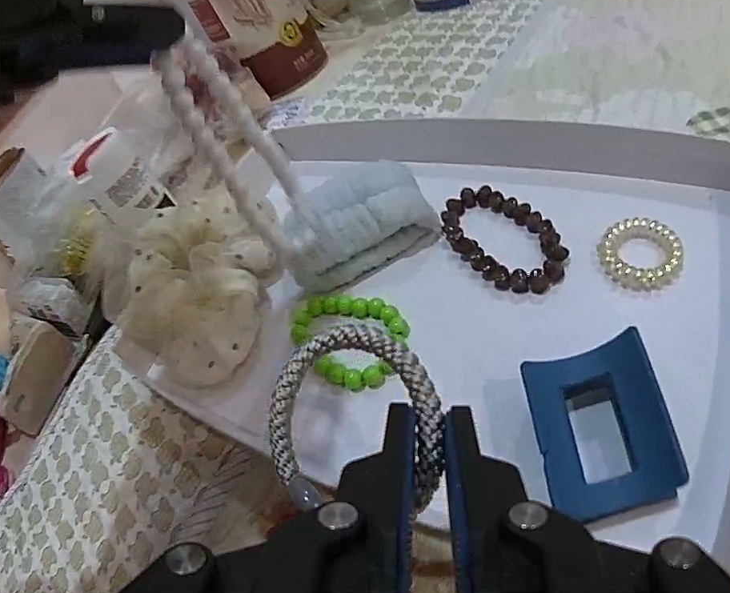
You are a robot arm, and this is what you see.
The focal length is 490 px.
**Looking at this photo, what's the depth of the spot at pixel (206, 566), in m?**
roughly 0.067 m

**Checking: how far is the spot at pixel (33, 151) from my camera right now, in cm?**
roughly 41.1 cm

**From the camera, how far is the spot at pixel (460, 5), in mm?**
roughly 469 mm

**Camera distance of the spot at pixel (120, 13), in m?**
roughly 0.136 m

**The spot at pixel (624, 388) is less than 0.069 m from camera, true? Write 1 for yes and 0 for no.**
0

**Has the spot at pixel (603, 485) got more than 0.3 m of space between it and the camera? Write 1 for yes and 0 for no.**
0

